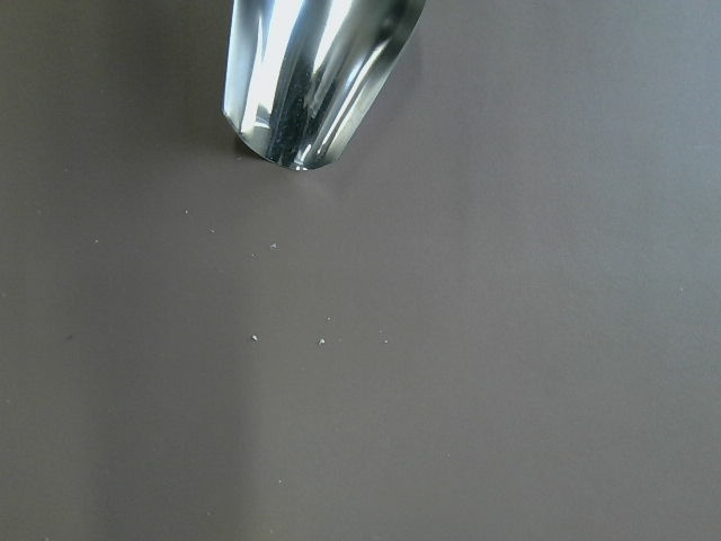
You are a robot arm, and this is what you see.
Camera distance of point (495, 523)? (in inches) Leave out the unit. 12.6
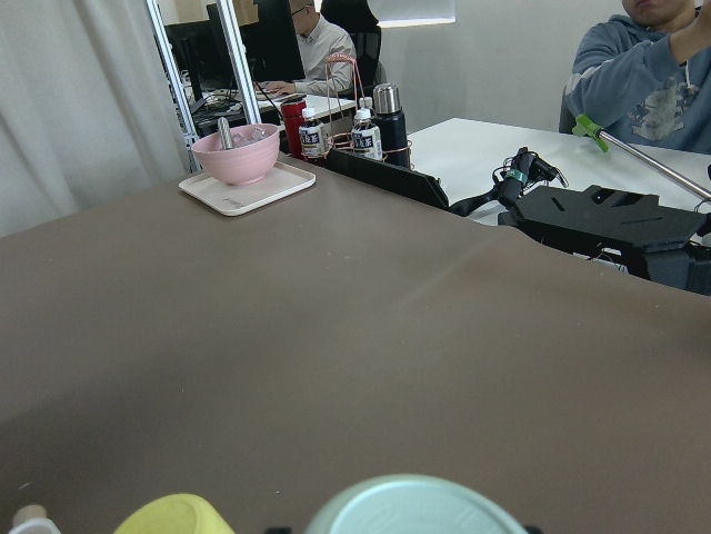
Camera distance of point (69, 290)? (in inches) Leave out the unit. 33.0
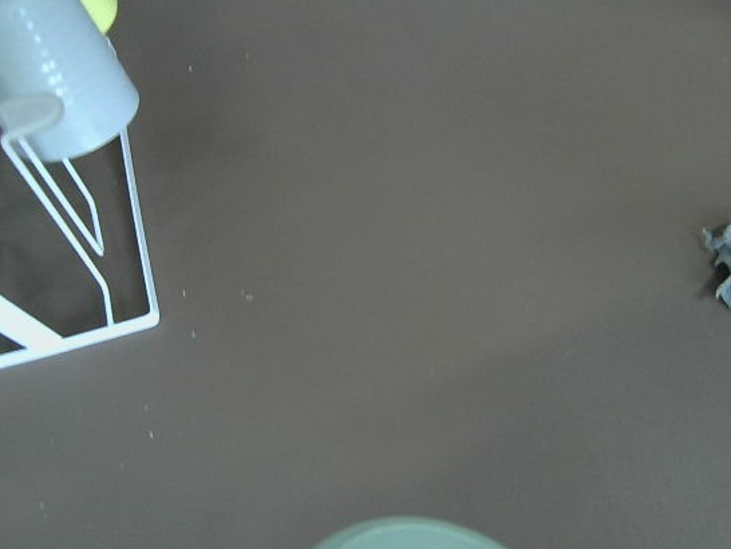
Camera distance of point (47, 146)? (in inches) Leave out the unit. 12.4
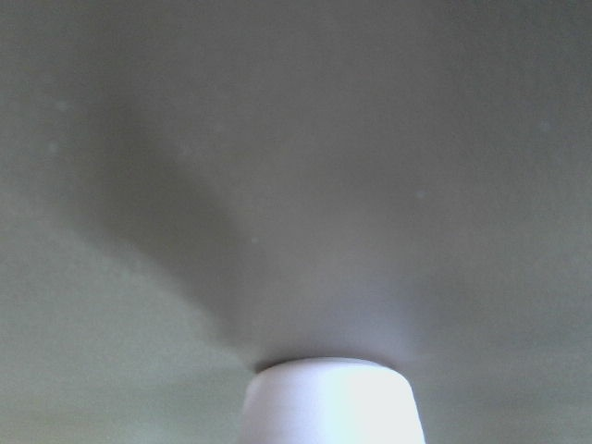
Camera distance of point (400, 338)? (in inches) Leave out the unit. 4.9
